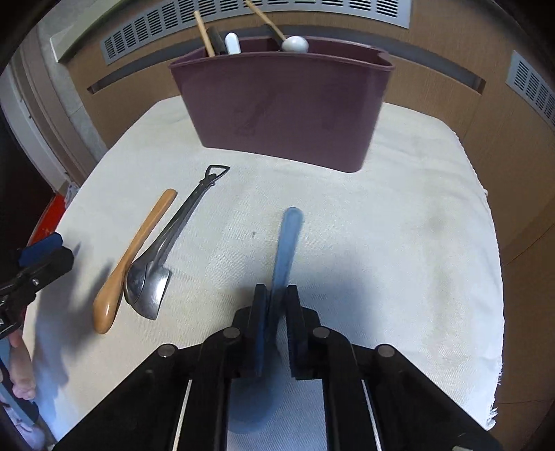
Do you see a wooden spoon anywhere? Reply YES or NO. YES
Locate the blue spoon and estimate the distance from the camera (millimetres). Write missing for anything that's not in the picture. column 286, row 243, 148 mm
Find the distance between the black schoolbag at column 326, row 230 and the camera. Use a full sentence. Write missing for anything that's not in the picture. missing
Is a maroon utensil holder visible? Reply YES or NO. YES
